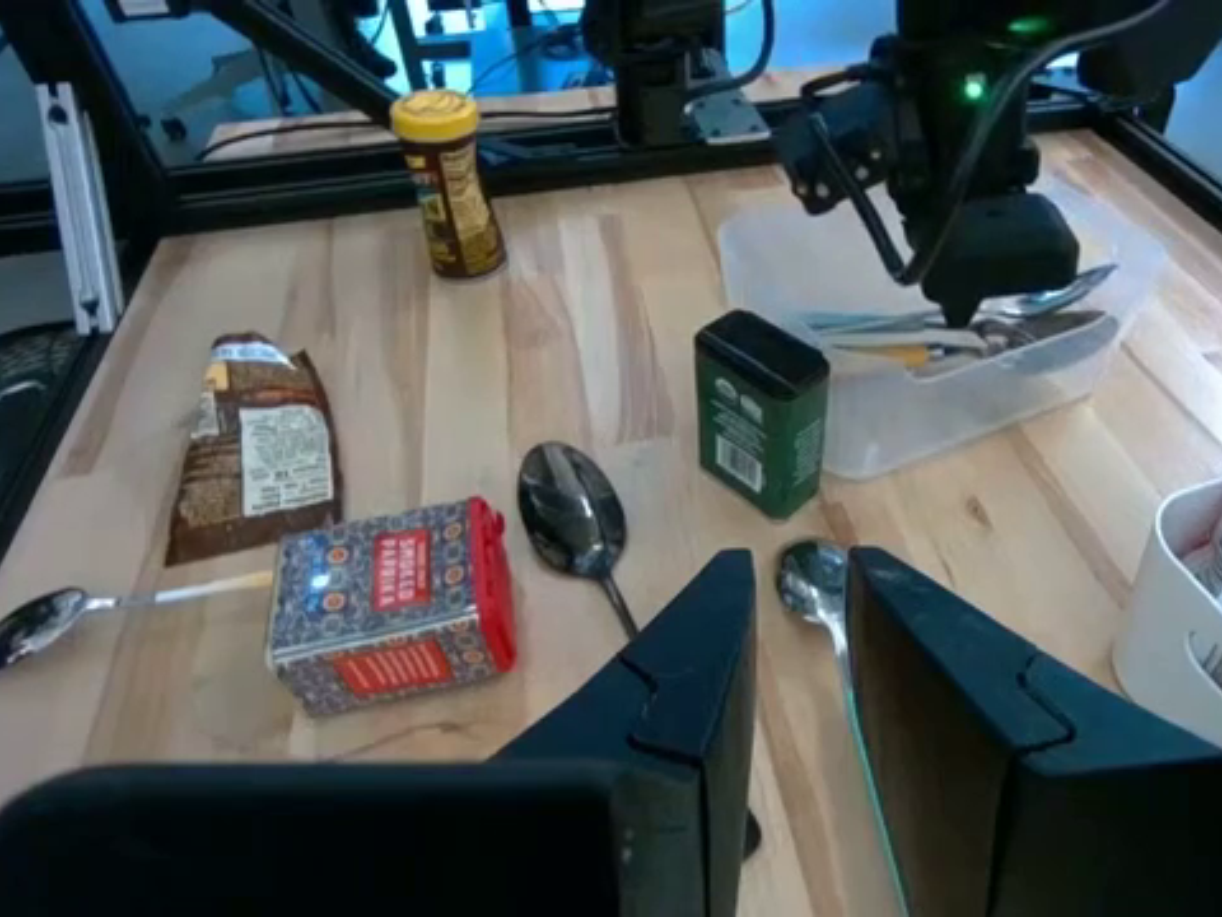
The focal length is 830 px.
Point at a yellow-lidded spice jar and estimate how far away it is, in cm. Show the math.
Position in the image: (431, 115)
Edges: (429, 89), (466, 277)
Span in the image = sqrt((466 - 429)**2 + (277 - 89)**2) = 192 px
Real span ~ 11.1 cm
Distance = focal length * real span / span in the image = 830 * 11.1 / 192 = 48.0 cm
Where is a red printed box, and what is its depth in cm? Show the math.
Position in the image: (393, 615)
Edges: (371, 520), (405, 693)
Span in the image = sqrt((405 - 371)**2 + (693 - 520)**2) = 176 px
Real span ~ 6.9 cm
Distance = focal length * real span / span in the image = 830 * 6.9 / 176 = 32.5 cm
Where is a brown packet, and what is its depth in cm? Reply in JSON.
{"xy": [263, 485], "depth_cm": 39.7}
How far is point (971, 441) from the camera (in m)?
0.429
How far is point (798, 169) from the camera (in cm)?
36.7
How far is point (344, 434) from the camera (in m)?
0.436
